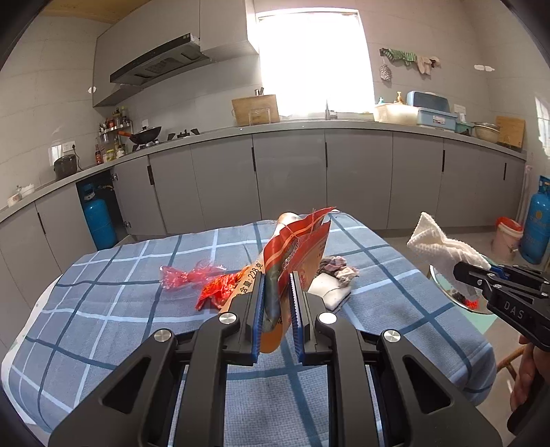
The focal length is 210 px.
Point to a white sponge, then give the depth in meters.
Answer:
[330, 292], 0.285 meters

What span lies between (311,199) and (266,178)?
30.6 centimetres

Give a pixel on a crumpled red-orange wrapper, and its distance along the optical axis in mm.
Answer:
(220, 289), 302 mm

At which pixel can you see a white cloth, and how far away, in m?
(443, 248), 0.161 m

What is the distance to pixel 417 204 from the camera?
1.19 m

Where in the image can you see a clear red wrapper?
[187,275]

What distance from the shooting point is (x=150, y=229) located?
1564mm

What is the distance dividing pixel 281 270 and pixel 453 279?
181 millimetres

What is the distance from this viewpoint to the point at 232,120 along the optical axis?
163.9 cm

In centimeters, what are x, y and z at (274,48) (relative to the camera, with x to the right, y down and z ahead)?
(-1.1, -149.4, 132.5)

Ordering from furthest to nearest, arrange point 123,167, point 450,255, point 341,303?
point 123,167
point 341,303
point 450,255

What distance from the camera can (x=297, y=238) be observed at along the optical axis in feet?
0.48

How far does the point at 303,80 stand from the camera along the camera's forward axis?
1430 mm

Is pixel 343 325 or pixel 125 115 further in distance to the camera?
pixel 125 115

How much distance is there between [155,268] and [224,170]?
976mm

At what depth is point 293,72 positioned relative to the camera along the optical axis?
1.41m

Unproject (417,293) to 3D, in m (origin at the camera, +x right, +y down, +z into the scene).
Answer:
(0.232, 0.111, 0.278)

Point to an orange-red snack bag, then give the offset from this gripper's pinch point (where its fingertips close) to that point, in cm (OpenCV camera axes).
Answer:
(295, 248), offset (1.4, -2.0, 0.9)

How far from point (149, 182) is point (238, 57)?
4.224ft

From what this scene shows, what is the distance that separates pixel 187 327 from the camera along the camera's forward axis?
27.0 cm

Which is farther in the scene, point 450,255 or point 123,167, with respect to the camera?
point 123,167

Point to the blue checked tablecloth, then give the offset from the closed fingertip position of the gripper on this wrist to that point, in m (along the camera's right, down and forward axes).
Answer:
(103, 309), offset (-0.333, 0.128, 0.154)

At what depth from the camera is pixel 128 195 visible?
1449 millimetres
